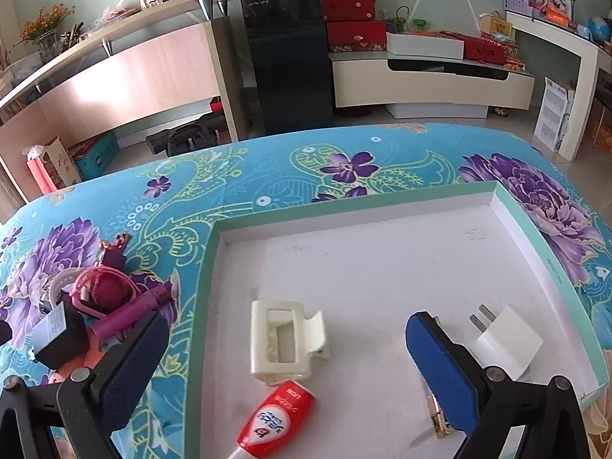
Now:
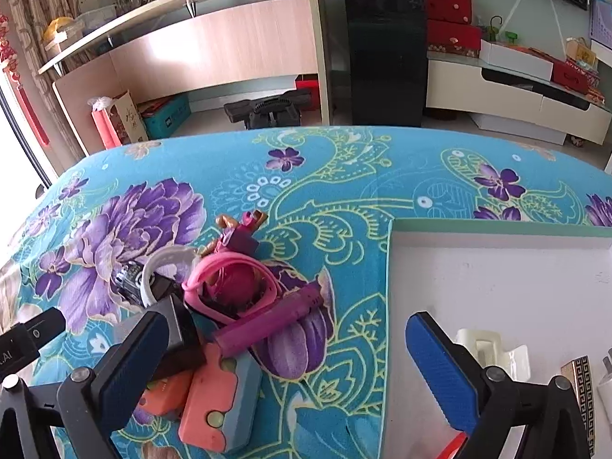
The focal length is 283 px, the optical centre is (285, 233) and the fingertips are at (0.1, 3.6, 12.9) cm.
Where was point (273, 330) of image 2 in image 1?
[132, 320]
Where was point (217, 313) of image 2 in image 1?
[93, 311]
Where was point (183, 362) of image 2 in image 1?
[71, 350]
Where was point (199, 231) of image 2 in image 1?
[94, 257]
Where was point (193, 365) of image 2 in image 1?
[81, 351]
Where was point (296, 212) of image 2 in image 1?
[159, 229]
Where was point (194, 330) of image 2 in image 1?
[84, 327]
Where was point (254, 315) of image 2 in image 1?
[119, 311]
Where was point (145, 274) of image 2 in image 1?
[51, 292]
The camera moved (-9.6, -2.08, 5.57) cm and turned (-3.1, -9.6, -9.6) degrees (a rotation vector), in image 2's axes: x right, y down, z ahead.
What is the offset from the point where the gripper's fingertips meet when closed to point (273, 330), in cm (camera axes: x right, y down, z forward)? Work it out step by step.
In image 1: (132, 320)
Lens distortion: too large to triangulate
Depth ~ 17.6 cm
Right of the camera ~ -0.8 cm
Down from the camera ~ 6.3 cm
From the fingertips = (right, down, depth) - fingertips = (-0.8, 6.3, 17.6) - (0.1, 3.6, 12.9) = (-0.9, 2.7, 4.7) cm
Between the fingers? no
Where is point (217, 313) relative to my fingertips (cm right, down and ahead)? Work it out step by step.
In image 1: (93, 311)
Lens distortion: too large to triangulate
Depth ~ 17.1 cm
Right of the camera ~ -4.3 cm
Down from the camera ~ 5.1 cm
From the fingertips = (right, down, depth) - fingertips = (-4.3, 5.1, 17.1) - (0.1, 3.6, 12.9) = (-4.4, 1.5, 4.2) cm
Between the fingers? no
